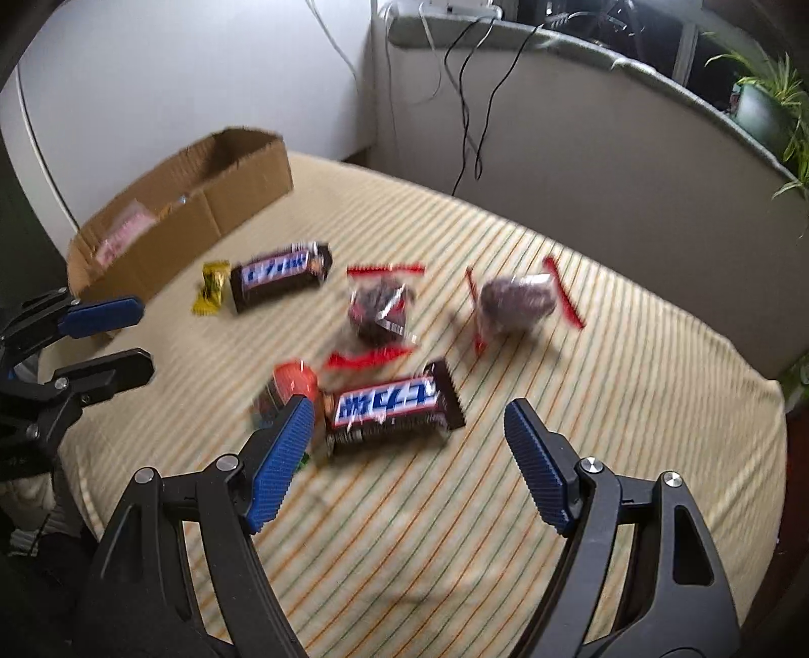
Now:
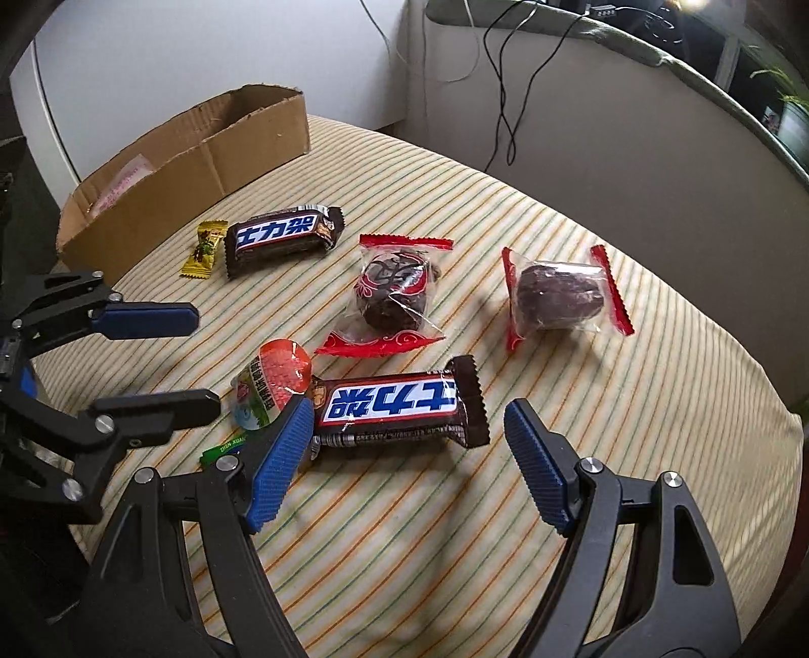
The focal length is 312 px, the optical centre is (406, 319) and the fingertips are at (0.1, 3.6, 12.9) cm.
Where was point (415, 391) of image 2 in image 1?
[403, 391]
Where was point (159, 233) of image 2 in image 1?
[164, 275]
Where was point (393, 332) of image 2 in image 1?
[382, 346]
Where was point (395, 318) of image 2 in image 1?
[382, 334]
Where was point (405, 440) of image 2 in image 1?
[400, 430]
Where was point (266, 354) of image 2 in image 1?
[279, 374]
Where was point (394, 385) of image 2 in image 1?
[387, 388]
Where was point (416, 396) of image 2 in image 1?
[405, 395]
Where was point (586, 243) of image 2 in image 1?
[542, 254]
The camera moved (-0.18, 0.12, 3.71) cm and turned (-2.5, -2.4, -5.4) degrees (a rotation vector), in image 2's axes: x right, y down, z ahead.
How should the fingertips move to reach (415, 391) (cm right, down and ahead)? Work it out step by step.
Match in image 1: (403, 391)
Lens distortion: small
Corrected for the turn = (403, 391) rotated by (2.5, 2.4, 5.4) degrees = (410, 377)
Parallax in y = 377 - 391 = -14 px
Pixels from centre = 377 - 319 = 58 px
Depth = (focal length * move down - pixels from centre * move ahead) / parallax = (312 * 0.12 - 58 * 3.71) / (-14) = (37.44 - 215.18) / (-14) = -177.74 / (-14) = 12.7 cm
Right of the camera = (x - centre x) * depth / focal length = (415 - 406) * 12.7 / 312 = 0.4 cm
Down from the camera = (y - centre y) * depth / focal length = (391 - 319) * 12.7 / 312 = 2.9 cm
From the fingertips = (right, down, depth) - fingertips = (0.4, 2.9, 12.7) - (0.1, 3.6, 12.9) = (0.3, -0.7, -0.2) cm
Would the fingertips close on that exact spot? yes
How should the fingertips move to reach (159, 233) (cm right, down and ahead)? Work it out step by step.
Match in image 1: (164, 275)
Lens distortion: too large to triangulate
Depth by eye ~ 18.9 cm
Right of the camera ~ -20.4 cm
Down from the camera ~ -7.1 cm
From the fingertips = (right, down, depth) - fingertips = (-20.4, -7.1, 18.9) - (0.1, 3.6, 12.9) = (-20.5, -10.7, 6.0) cm
Would the fingertips close on that exact spot? no
